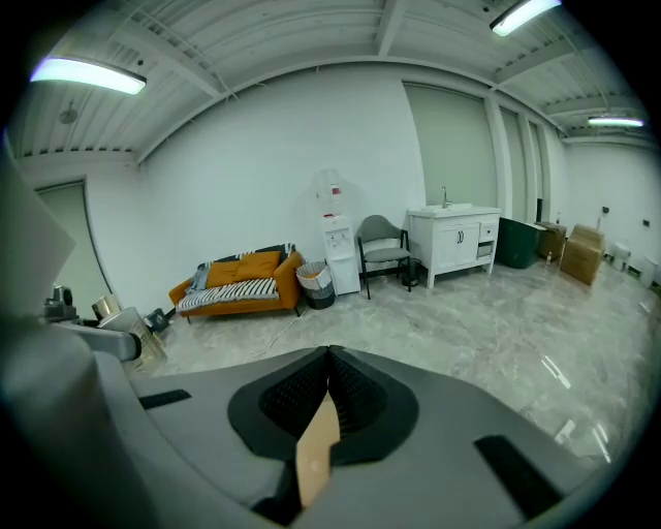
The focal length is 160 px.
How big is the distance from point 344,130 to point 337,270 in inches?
59.65

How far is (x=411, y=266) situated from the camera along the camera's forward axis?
161.0cm

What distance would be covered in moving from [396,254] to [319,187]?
96.1cm

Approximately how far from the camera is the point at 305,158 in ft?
4.824

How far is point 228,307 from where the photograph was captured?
1.379 metres

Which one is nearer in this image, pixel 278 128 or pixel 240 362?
pixel 240 362

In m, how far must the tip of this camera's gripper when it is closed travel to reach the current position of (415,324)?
1.279

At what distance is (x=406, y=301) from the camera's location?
55.32 inches

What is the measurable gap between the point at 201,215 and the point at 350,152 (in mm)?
1995

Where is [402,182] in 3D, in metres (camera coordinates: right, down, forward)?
(0.821, -0.954, 1.545)

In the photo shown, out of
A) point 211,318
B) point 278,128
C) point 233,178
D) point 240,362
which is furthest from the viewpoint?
point 211,318

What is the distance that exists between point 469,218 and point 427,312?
1033mm

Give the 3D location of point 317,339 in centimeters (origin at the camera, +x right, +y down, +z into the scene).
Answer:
(-9.7, 58.5, 118.6)

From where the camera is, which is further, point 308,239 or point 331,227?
point 308,239

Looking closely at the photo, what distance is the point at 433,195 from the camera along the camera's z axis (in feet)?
5.438

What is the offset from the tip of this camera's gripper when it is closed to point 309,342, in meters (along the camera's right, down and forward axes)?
(-0.155, 0.552, 1.060)

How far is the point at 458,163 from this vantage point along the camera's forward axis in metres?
1.479

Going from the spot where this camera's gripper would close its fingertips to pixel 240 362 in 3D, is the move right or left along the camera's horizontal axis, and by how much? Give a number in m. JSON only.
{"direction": "left", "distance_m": 0.713}

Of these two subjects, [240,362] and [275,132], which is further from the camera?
[275,132]

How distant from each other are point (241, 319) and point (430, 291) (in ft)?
6.802

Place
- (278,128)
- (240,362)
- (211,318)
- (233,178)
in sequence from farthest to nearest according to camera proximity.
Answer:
(211,318)
(233,178)
(278,128)
(240,362)

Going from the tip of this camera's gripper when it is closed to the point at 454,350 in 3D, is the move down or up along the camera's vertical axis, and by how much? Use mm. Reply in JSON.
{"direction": "down", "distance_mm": 502}

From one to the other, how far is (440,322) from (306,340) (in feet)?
3.572

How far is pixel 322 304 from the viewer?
5.008 ft

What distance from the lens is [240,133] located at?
1.323m

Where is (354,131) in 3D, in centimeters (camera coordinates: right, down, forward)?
(27.0, -144.9, 135.5)

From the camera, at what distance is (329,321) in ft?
4.462
